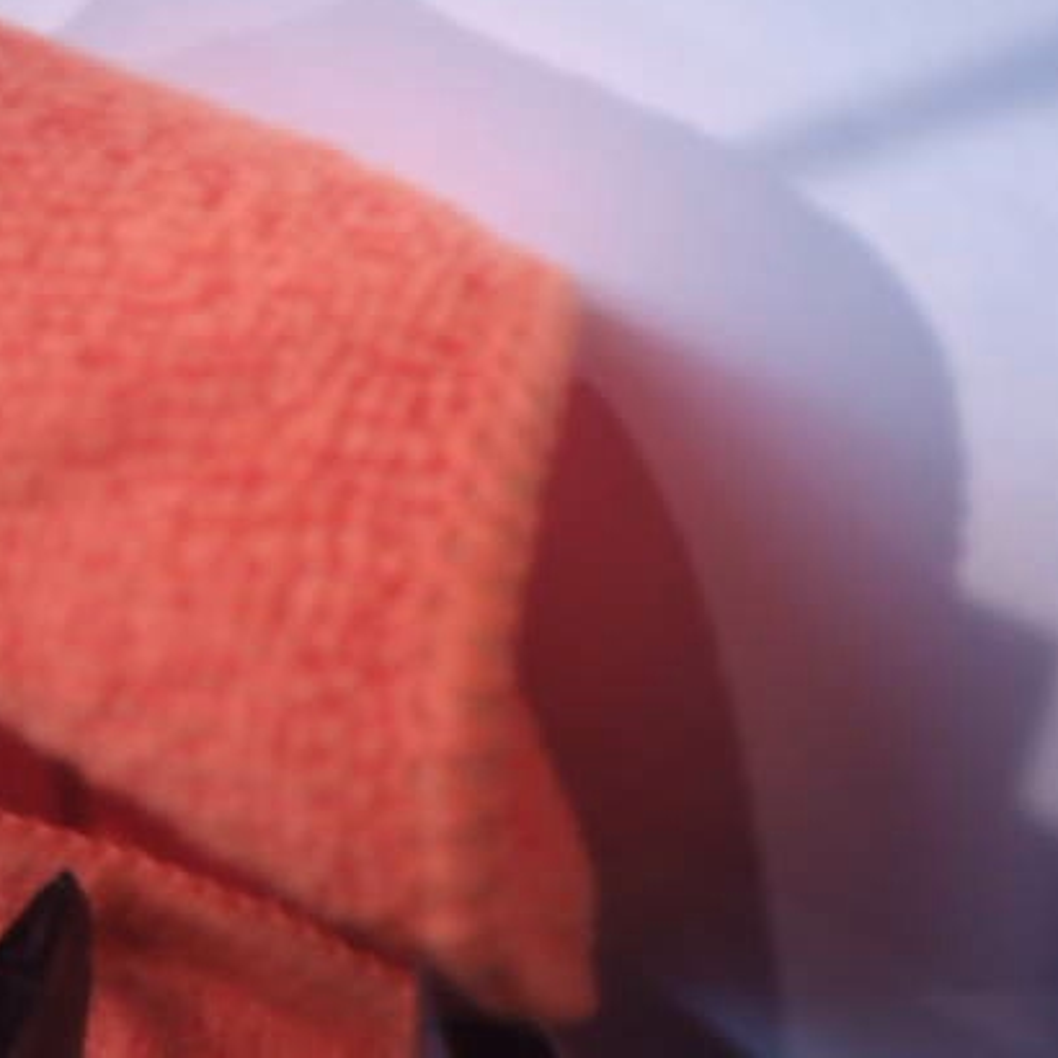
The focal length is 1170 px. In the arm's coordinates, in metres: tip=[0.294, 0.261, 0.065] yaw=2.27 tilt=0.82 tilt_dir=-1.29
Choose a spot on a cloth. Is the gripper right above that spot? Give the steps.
Cloth: at (127, 587)
Going straight down, the gripper lands at: (258, 891)
Error right in the image ≈ 0.002 m
Error up in the image ≈ 0.030 m
Image right, in the arm's axes = (cos(yaw), sin(yaw)) = (cos(2.27), sin(2.27)) = (-0.644, 0.765)
Image up, in the arm's axes = (-sin(yaw), cos(yaw)) = (-0.765, -0.644)
Move = error right × image right + error up × image up = 0.002 × (-0.644, 0.765) + 0.030 × (-0.765, -0.644) = (-0.024, -0.018) m
Goal = tip + move = (0.294, 0.261) + (-0.024, -0.018) = (0.270, 0.243) m
Distance to move = √((-0.024)² + (-0.018)²) = 0.030 m
Lined up (within 0.02 m)? 0.030 ≥ 0.02, so no
